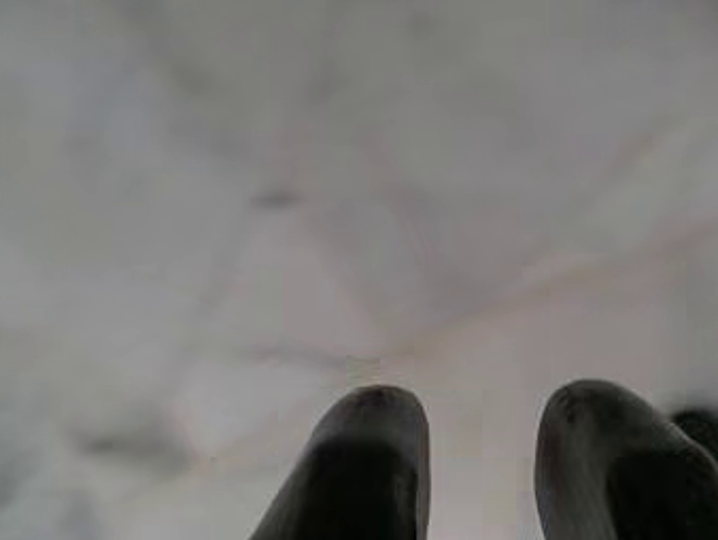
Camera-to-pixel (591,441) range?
~78 millimetres
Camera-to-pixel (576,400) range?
~90 millimetres
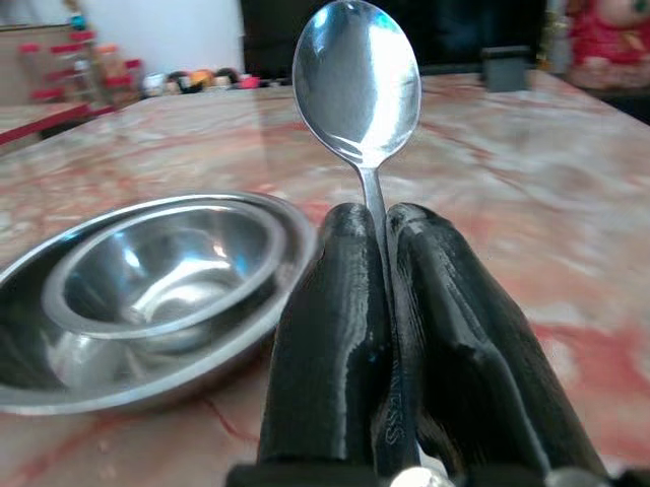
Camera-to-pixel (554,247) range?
~274 millimetres
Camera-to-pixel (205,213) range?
~242 millimetres
